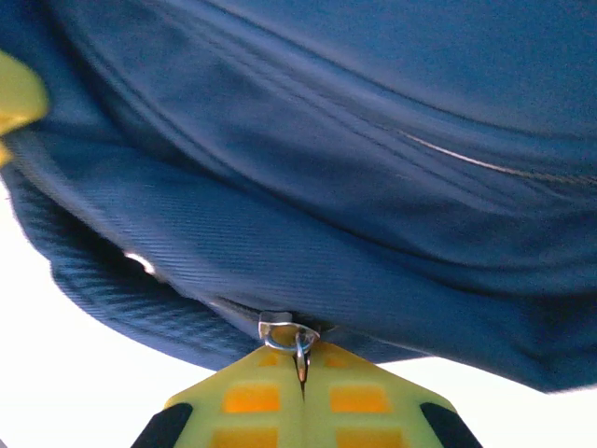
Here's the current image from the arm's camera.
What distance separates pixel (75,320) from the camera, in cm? 18.3
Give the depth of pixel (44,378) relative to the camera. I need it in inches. 7.4
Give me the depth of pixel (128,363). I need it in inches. 6.9
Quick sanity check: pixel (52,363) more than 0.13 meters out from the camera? Yes.
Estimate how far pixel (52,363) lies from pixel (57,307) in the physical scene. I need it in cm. 2.9
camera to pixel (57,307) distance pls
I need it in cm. 18.6
